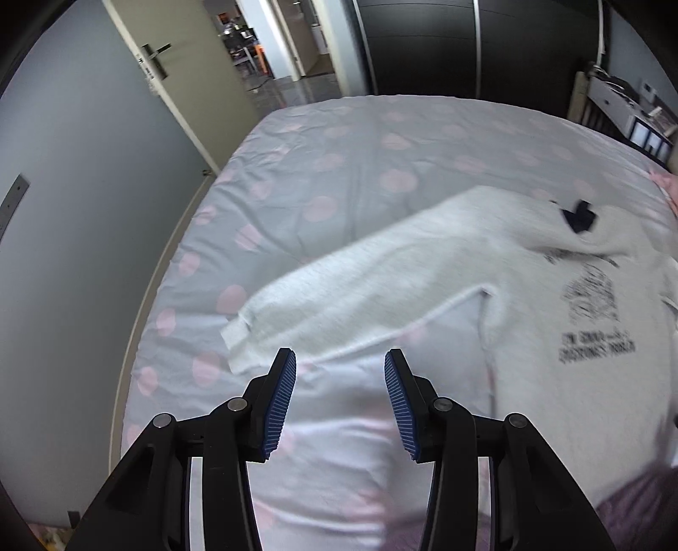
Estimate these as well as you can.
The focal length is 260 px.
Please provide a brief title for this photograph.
Robot Gripper Above a Laid-Out Garment
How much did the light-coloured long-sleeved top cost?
The price of the top cannot be determined from the photograph.
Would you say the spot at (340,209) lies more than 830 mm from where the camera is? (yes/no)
no
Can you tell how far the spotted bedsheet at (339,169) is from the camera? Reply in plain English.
Roughly 553 mm.
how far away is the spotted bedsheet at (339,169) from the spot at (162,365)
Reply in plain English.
Roughly 587 mm.
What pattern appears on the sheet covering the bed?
The sheet has a pattern of pink spots on a pale grey background.
